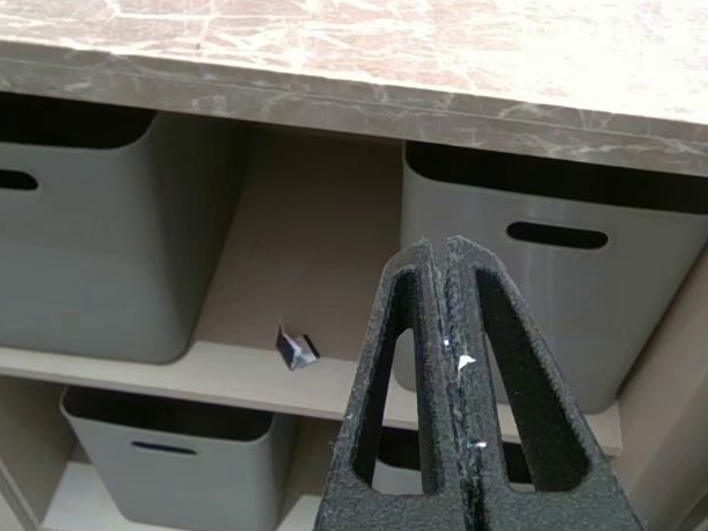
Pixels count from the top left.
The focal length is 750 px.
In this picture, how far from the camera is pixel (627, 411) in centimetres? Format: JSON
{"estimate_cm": 75}
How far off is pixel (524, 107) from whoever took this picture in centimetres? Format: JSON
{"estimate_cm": 43}
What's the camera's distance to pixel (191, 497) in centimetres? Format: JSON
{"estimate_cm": 100}
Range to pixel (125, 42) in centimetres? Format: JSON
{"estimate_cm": 45}
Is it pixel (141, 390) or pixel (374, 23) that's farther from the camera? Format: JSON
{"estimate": "pixel (141, 390)"}
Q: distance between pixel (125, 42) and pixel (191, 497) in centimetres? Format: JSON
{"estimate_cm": 71}
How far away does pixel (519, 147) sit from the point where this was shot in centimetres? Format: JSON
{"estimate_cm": 45}
